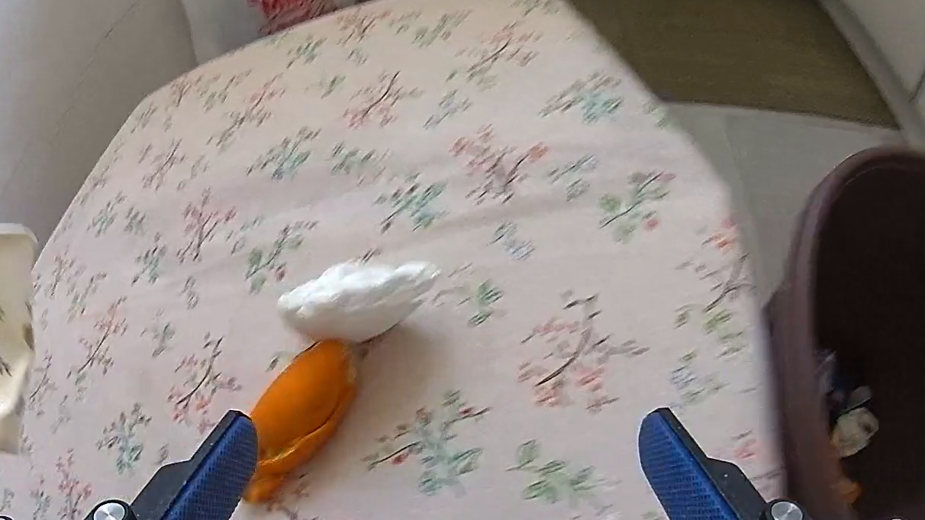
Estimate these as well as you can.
Question: Figure out the length of the crumpled white tissue seen at <359, 298>.
[A] 6.6 cm
[B] 12.6 cm
Answer: A

Question: I need the actual distance from the crumpled white tissue seen at <359, 298> to the orange peel seen at <306, 406>, not the on-screen one.
[A] 1.2 cm
[B] 11.4 cm
[C] 5.4 cm
[D] 2.6 cm
Answer: C

Question: The floral cloth seen at <451, 153> is how far from the camera?
[A] 19.0 cm
[B] 37.5 cm
[C] 13.5 cm
[D] 26.7 cm
Answer: D

Question: How wide is the crumpled white tissue seen at <359, 298> from the gripper's point of view?
[A] 3.7 cm
[B] 5.3 cm
Answer: A

